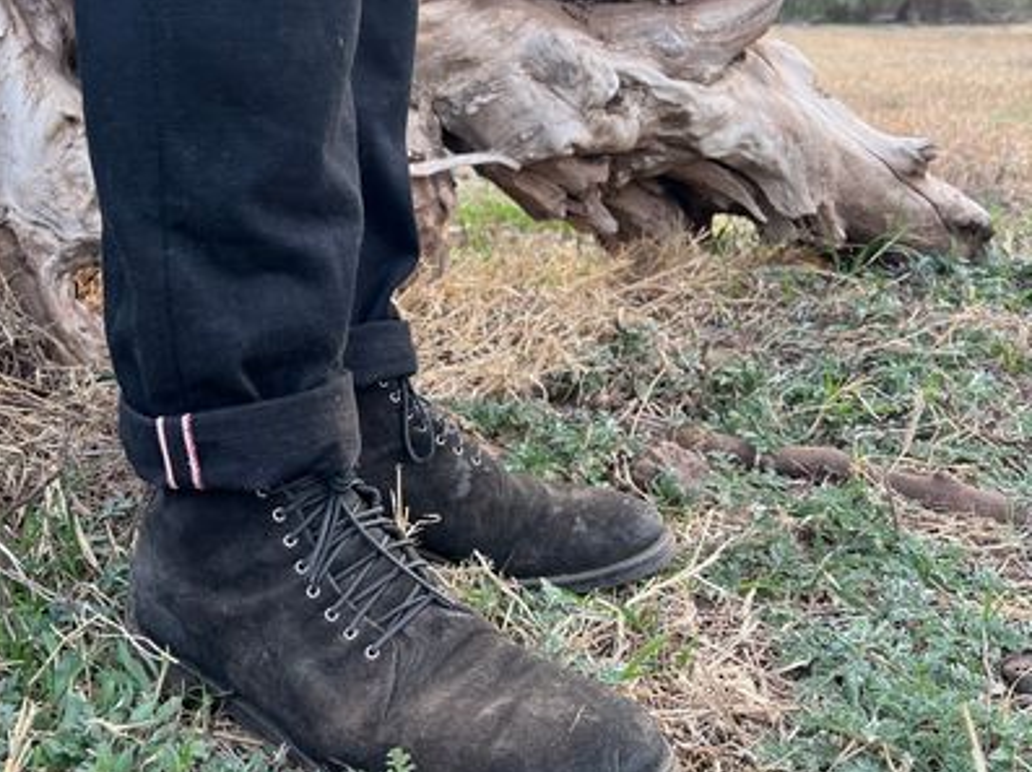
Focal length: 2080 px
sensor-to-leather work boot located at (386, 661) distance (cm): 111
